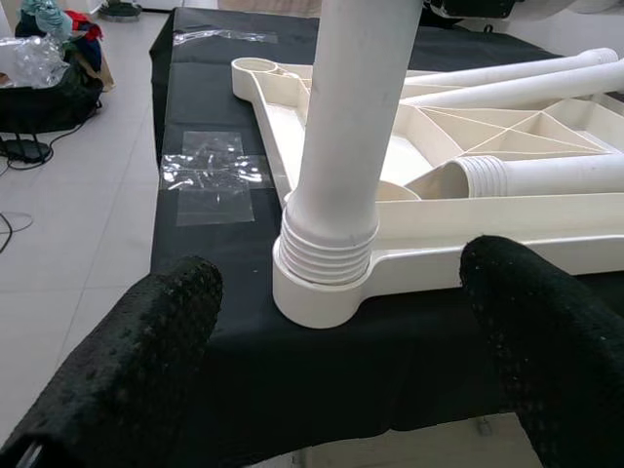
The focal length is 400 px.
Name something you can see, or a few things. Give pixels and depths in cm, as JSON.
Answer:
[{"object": "socket", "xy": [327, 283], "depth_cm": 19.6}]

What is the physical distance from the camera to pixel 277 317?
0.218 metres

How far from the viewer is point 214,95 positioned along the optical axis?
46.2cm

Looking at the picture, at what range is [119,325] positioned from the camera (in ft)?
0.216

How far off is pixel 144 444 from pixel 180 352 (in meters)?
0.017

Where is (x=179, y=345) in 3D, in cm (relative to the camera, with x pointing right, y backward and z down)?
(-2.6, -7.5, 2.1)

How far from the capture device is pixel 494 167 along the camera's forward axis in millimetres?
272

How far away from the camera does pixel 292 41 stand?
681 millimetres

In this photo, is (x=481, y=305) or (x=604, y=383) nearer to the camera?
(x=604, y=383)

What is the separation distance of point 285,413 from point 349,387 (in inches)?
1.55

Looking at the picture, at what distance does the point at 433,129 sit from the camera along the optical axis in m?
0.394

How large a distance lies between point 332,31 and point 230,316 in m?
0.148

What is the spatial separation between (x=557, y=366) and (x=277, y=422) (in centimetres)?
19.2

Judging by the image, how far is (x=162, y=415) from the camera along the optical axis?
2.65 inches

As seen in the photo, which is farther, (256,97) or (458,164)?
(256,97)

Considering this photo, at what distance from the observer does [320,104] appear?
6.30 inches

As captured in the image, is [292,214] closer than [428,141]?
Yes

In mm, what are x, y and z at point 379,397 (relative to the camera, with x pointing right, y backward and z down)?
(37, -227, 93)
